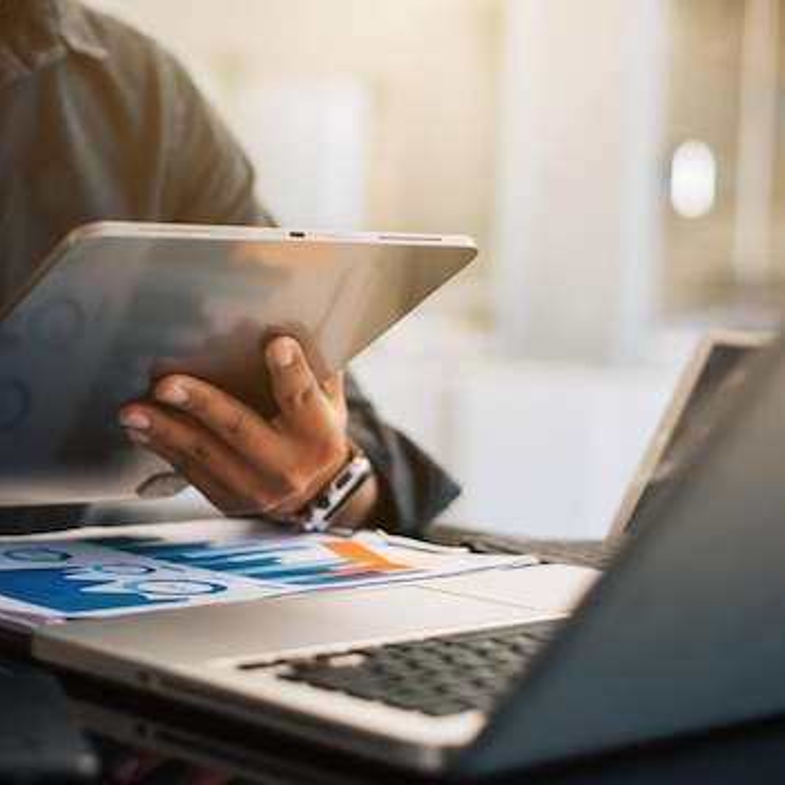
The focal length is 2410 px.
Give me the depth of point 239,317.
approx. 110.6 centimetres
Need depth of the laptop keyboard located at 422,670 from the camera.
approx. 85.3 centimetres
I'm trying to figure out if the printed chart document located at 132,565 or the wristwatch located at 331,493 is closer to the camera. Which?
the printed chart document
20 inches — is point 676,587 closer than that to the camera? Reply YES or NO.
NO
